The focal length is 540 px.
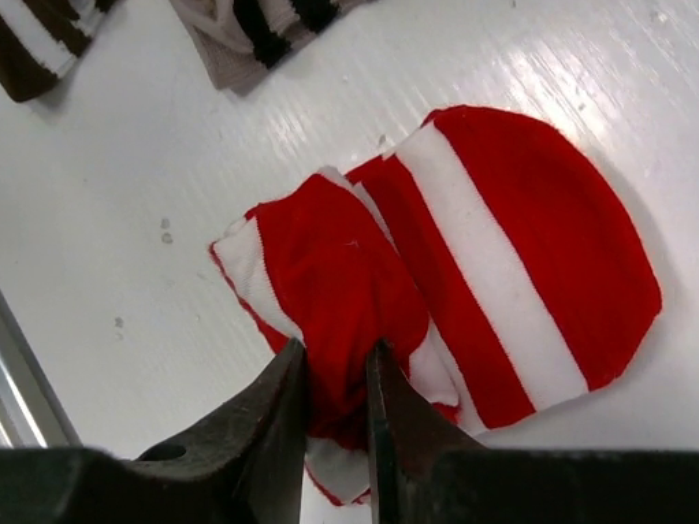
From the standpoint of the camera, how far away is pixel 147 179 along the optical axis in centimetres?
19.3

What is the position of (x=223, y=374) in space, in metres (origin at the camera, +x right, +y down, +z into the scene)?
(-0.043, 0.039, 0.184)

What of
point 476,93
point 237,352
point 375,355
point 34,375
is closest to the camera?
point 375,355

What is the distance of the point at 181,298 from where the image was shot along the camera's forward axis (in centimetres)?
19.0

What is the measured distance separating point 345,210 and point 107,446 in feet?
0.471

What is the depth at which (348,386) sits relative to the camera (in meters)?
0.128

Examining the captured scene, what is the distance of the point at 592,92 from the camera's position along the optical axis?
0.142 m

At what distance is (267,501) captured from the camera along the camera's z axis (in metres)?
0.073

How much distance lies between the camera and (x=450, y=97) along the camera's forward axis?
0.155 meters

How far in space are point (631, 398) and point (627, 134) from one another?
0.069 meters

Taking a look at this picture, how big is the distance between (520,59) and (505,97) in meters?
0.011

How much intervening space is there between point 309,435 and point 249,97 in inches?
4.33

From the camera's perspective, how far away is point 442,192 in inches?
5.63

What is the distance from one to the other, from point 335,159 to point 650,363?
10.6cm

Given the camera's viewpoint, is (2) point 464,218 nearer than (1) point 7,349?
Yes

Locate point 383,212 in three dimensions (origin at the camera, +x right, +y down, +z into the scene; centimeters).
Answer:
(0.9, -1.3, 14.8)

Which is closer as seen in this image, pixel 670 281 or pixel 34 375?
pixel 670 281

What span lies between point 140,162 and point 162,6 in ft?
0.177

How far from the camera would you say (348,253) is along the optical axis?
0.129 m

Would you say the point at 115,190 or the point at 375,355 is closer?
the point at 375,355

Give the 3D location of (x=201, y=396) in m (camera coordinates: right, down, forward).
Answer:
(-0.052, 0.047, 0.188)

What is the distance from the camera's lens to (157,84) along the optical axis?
0.191 metres

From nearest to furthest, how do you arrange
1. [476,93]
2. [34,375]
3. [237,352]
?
[476,93] → [237,352] → [34,375]
